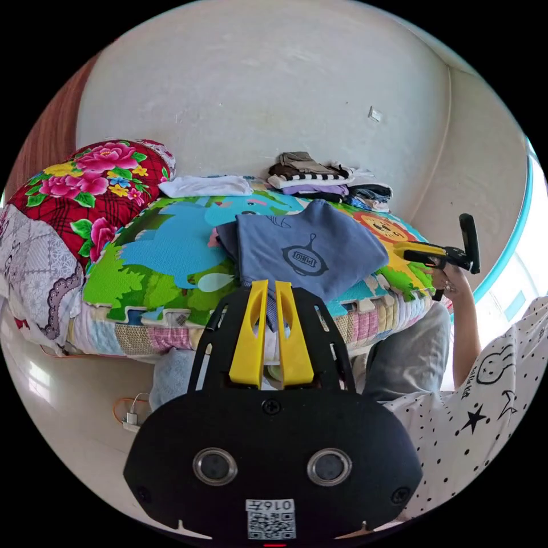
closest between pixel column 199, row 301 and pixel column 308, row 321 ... pixel column 308, row 321
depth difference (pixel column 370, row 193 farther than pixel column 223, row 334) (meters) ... 0.685
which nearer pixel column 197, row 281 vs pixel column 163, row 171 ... pixel column 197, row 281
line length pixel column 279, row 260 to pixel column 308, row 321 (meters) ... 0.237
